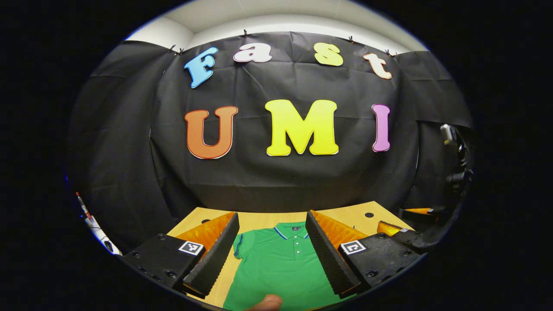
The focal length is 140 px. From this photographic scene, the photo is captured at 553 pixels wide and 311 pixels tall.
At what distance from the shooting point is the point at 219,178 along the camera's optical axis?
64.4 cm

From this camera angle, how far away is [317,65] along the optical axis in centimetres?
58.2

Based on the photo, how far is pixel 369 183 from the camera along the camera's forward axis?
0.622m

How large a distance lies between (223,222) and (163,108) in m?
0.874

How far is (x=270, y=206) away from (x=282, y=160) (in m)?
0.271

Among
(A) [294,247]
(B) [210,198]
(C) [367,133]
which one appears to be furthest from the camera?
(B) [210,198]

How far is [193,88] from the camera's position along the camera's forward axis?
62.5 cm

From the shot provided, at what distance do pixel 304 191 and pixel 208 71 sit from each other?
94.9cm

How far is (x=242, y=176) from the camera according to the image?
64.3cm

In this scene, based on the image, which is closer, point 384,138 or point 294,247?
point 294,247

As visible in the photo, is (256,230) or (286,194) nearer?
(256,230)

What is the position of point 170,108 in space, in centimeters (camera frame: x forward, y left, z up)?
(58.9, 61.8, 34.4)

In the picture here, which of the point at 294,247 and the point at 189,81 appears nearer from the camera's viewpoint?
the point at 294,247

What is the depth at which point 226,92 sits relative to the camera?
2.048 feet

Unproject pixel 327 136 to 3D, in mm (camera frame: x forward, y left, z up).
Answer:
(606, -244, 123)

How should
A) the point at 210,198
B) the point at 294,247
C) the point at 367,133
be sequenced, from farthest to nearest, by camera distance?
the point at 210,198 → the point at 367,133 → the point at 294,247

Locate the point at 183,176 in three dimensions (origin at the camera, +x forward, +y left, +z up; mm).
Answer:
(633, 502, -106)

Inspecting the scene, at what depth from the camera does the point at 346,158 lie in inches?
24.19

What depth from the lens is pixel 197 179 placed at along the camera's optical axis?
645 millimetres

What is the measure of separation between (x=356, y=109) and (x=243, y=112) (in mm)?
578

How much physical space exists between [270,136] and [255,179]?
238 mm

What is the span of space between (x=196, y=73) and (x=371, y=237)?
1.035 m

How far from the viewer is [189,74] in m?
0.609
